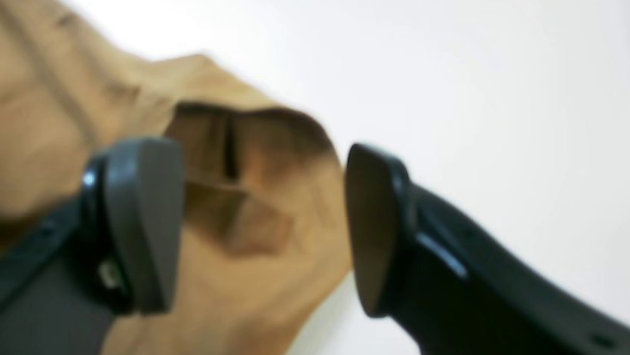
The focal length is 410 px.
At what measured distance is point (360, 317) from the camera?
7.24 inches

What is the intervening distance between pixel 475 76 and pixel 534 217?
7.8 centimetres

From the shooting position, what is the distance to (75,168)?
16.7 centimetres

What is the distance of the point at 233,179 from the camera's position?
0.188 m

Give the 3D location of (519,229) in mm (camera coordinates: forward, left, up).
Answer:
(213, -98, -26)

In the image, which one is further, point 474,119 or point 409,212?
point 474,119

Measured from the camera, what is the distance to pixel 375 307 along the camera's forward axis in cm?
9.3

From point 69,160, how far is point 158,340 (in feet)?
0.281

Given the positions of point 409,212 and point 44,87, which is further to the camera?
point 44,87

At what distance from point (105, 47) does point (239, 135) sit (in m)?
0.076

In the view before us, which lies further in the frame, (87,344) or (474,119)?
(474,119)

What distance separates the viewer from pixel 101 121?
0.174 m

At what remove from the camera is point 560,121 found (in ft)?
0.771

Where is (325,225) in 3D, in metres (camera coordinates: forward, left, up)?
(0.196, -0.004, -0.023)

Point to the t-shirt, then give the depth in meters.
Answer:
(245,153), 0.192 meters

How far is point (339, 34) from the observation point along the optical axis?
0.747 ft

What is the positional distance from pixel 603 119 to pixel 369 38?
0.429 ft

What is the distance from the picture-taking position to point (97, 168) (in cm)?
7.9
